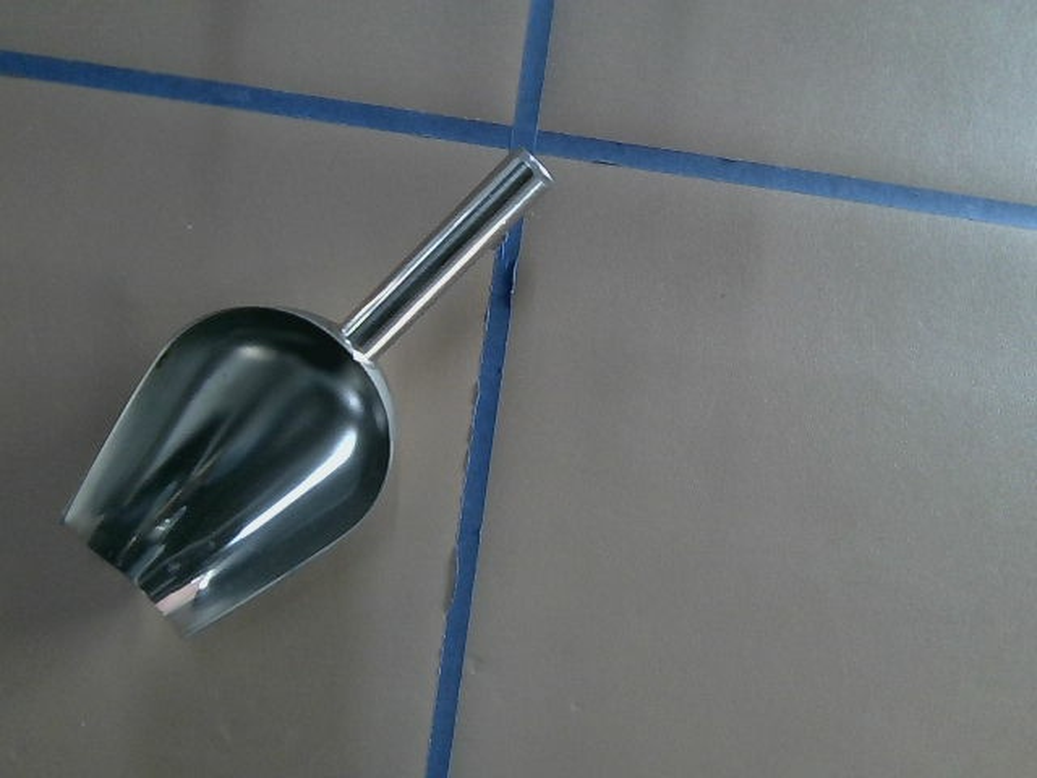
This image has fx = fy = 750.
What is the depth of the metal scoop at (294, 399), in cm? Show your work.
Actual span ≈ 23.1 cm
Edges: (132, 579), (516, 153)
Span in pixels = √((516 - 132)² + (579 - 153)²) = 574 px
Depth = focal length × actual span / span in pixels = 750 × 23.1 / 574 = 30.2 cm
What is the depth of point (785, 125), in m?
0.322
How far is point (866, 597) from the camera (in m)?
0.336
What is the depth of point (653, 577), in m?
0.331
